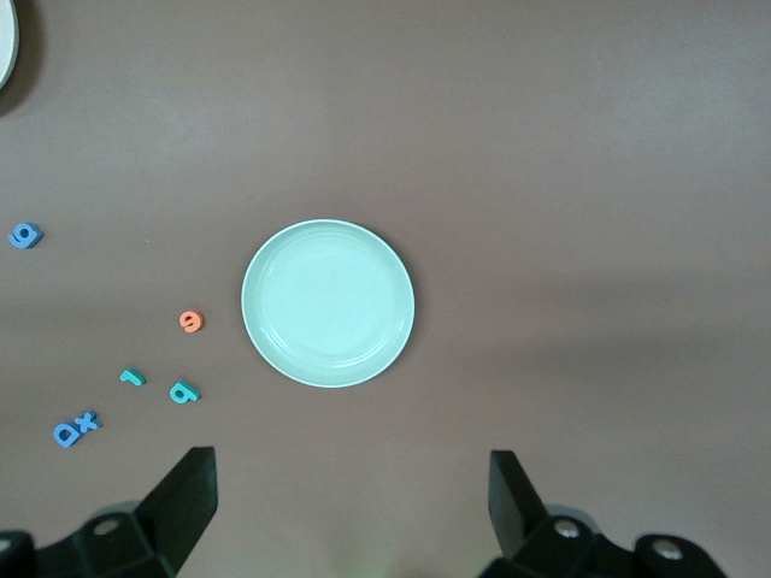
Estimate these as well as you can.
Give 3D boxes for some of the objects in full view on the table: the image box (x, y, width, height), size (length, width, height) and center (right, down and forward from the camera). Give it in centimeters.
- mint green plate: [241, 219, 173, 169]; [19.5, 19.4, 2.0]; [-6.6, 1.8, 55.0] cm

